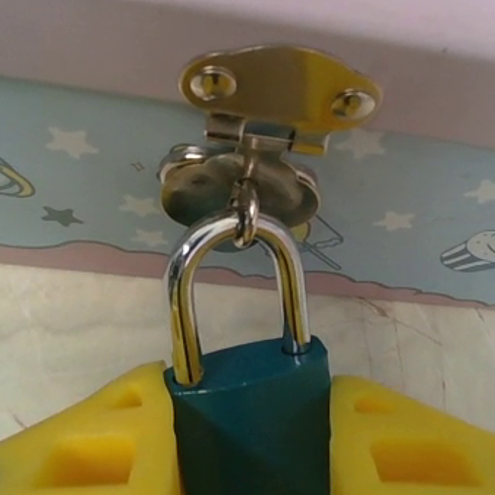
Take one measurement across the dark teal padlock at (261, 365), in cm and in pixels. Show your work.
Physical size ≈ 2.3 cm
Edges: (166, 381), (327, 355)
Apparent size = √((327 − 166)² + (381 − 355)²) = 163 px
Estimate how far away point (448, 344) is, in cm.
12.4
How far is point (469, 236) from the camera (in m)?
0.100
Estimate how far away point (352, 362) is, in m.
0.117
